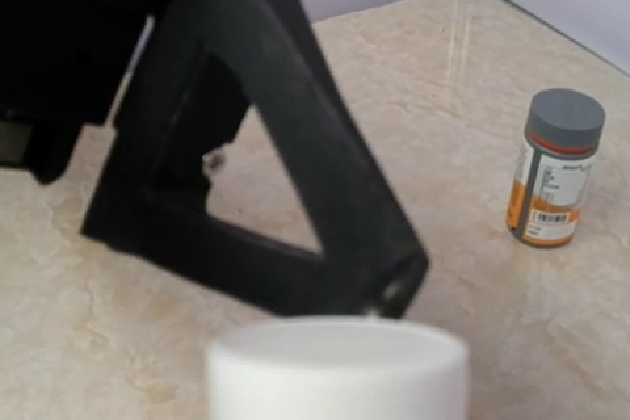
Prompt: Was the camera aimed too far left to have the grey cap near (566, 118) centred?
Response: yes

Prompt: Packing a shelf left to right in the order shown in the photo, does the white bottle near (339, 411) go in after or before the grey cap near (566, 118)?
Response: before

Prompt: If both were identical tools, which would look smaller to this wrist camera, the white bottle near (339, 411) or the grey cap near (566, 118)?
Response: the grey cap

